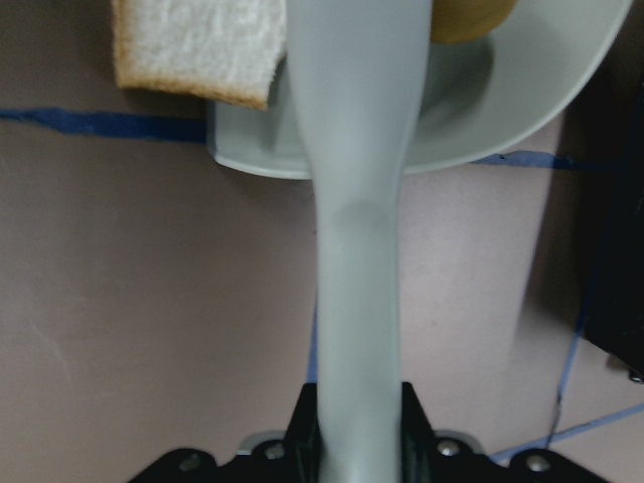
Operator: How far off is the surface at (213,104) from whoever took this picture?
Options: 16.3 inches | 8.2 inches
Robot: 8.2 inches
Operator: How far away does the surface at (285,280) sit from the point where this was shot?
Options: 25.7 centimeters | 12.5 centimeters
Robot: 25.7 centimeters
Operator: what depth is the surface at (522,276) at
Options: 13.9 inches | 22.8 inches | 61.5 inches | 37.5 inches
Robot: 13.9 inches
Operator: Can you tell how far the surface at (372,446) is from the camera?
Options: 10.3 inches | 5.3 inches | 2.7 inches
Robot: 5.3 inches
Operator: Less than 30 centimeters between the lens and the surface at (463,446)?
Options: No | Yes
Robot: Yes
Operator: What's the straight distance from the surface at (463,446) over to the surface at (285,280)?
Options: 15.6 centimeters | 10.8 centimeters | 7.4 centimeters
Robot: 15.6 centimeters
